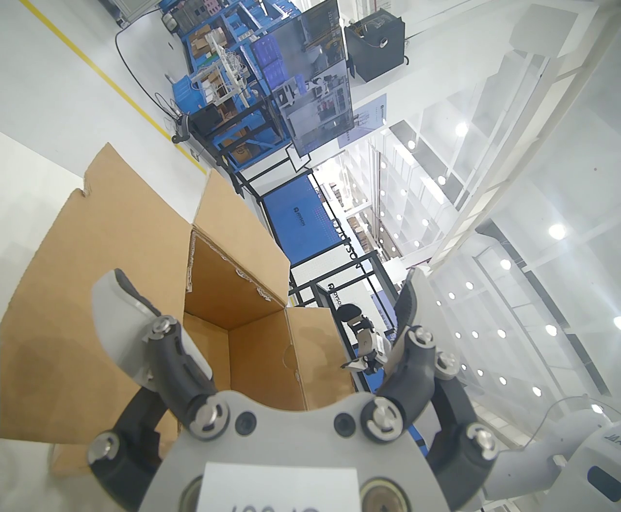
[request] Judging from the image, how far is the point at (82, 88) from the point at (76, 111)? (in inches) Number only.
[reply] 10.5
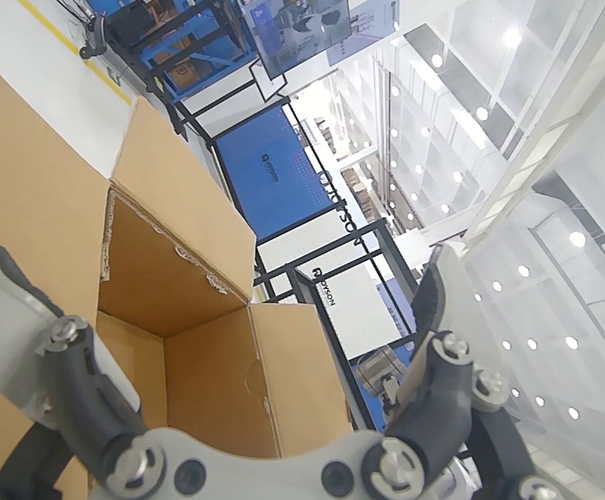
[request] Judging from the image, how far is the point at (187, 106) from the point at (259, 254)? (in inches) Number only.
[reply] 65.5
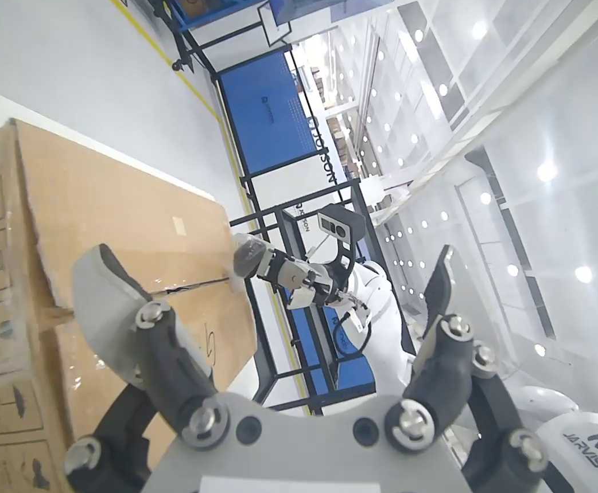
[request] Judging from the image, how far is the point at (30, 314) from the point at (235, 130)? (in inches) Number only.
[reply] 139.2
